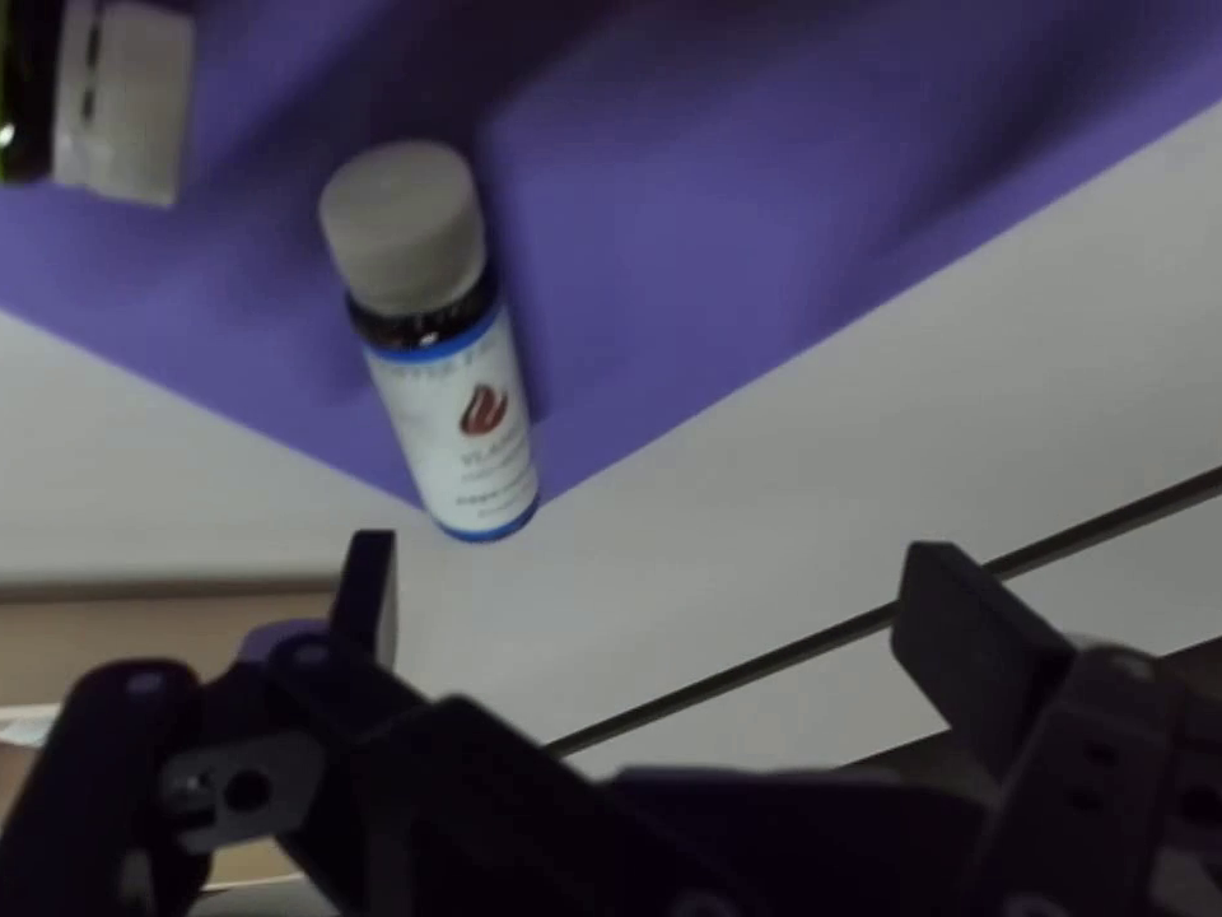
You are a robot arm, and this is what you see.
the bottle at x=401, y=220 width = 0.9 inches
